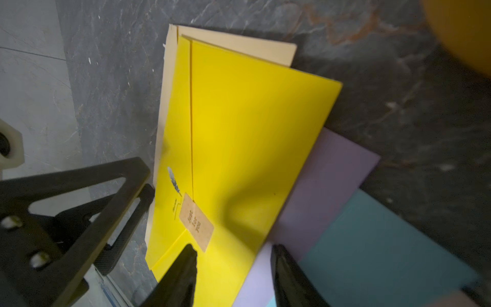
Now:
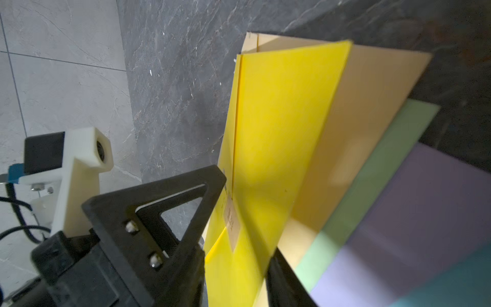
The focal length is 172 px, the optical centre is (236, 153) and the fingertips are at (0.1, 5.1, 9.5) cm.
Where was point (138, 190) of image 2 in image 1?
[29, 181]
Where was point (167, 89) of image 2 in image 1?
[106, 79]
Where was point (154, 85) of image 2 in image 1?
[94, 75]
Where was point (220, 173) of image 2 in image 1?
[143, 164]
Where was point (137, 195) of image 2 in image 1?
[27, 186]
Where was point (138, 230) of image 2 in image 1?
[21, 227]
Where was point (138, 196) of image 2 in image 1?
[28, 188]
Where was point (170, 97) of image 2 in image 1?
[109, 87]
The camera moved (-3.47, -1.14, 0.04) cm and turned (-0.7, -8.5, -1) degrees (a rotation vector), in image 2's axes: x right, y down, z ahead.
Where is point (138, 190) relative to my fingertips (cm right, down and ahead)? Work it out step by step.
In image 1: (29, 181)
Lens distortion: small
Without the rotation = (29, 181) rotated by (0.7, 8.5, 1) degrees = (82, 172)
Parallax in x = 82 - 138 = -56 px
Pixels from centre = 82 - 236 = -154 px
Depth = (focal length * move right - pixels from centre * move ahead) / parallax = (172 * (-3.47) - (-154) * 0.04) / (-56) = (-596.84 - (-6.16)) / (-56) = -590.68 / (-56) = 10.5 cm
Right of the camera ≈ -6.0 cm
Down from the camera ≈ 2.1 cm
Offset = (right, down, depth) - fingertips = (-6.0, 2.1, 10.5) - (0.1, 5.1, 9.5) = (-6.1, -3.0, 1.0) cm
If I closed now, would that point be between the fingertips? no
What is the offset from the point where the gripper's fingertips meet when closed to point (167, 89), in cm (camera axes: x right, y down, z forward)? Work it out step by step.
In image 1: (106, 79)
Lens distortion: small
Without the rotation = (106, 79) rotated by (0.7, 8.5, 1) degrees = (143, 82)
Parallax in x = 143 - 167 = -24 px
Pixels from centre = 143 - 236 = -93 px
Depth = (focal length * move right - pixels from centre * move ahead) / parallax = (172 * (-3.47) - (-93) * 0.04) / (-24) = (-596.84 - (-3.72)) / (-24) = -593.12 / (-24) = 24.7 cm
Right of the camera ≈ -9.9 cm
Down from the camera ≈ -8.6 cm
Offset = (right, down, depth) - fingertips = (-9.9, -8.6, 24.7) - (0.1, 5.1, 9.5) = (-10.0, -13.7, 15.2) cm
If I closed now, would that point be between the fingertips? no
